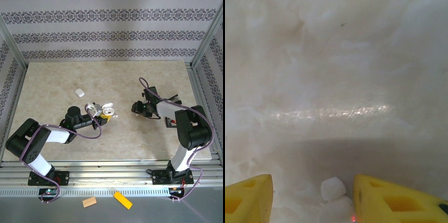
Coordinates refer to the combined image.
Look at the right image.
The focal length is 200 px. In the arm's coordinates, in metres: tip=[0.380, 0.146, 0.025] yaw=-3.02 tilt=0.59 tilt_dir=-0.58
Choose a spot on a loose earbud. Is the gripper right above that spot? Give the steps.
Loose earbud: at (332, 188)
Going straight down, the gripper lands at: (325, 173)
Gap right in the image ≈ 0.005 m
Gap up in the image ≈ -0.007 m
Image right, in the arm's axes = (cos(yaw), sin(yaw)) = (cos(-3.02), sin(-3.02)) = (-0.993, -0.121)
Image up, in the arm's axes = (-sin(yaw), cos(yaw)) = (0.121, -0.993)
Move = gap right × image right + gap up × image up = 0.005 × (-0.993, -0.121) + (-0.007) × (0.121, -0.993) = (-0.006, 0.006) m
New position = tip + move = (0.380, 0.146) + (-0.006, 0.006) = (0.374, 0.152) m
Length of the move = √((-0.006)² + 0.006²) = 0.008 m
Lined up (within 0.02 m)? 0.008 < 0.02, so yes
